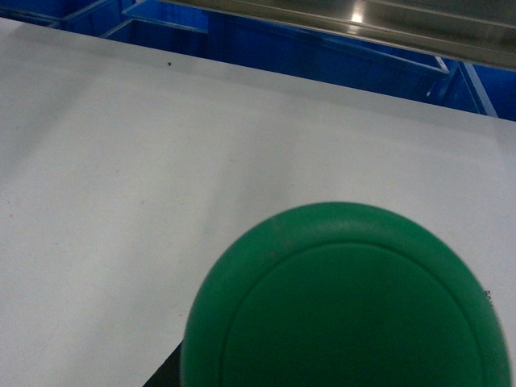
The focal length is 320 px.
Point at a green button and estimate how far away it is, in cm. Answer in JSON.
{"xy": [347, 298], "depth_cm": 6.2}
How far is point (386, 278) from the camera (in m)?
0.06
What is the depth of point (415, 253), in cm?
6.2
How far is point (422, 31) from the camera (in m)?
0.30
